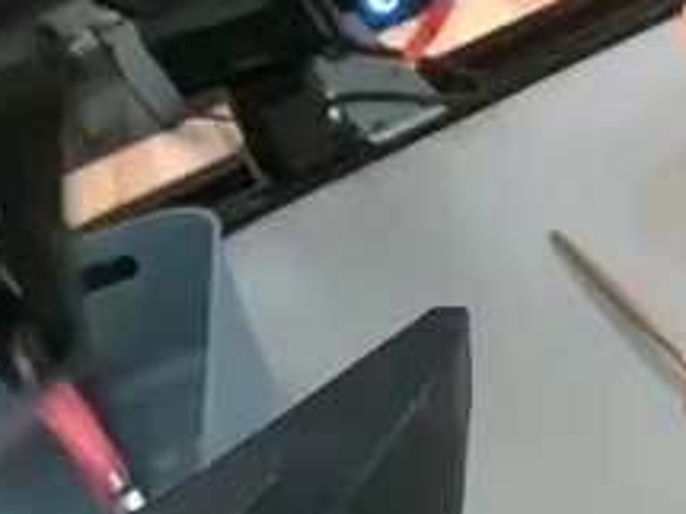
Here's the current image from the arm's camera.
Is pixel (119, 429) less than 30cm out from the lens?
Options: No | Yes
No

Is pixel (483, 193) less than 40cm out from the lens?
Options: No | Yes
No

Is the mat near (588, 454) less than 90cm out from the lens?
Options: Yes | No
Yes

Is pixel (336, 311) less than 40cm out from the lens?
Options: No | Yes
No

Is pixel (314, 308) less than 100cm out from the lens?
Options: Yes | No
Yes

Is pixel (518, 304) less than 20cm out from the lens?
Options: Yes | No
No

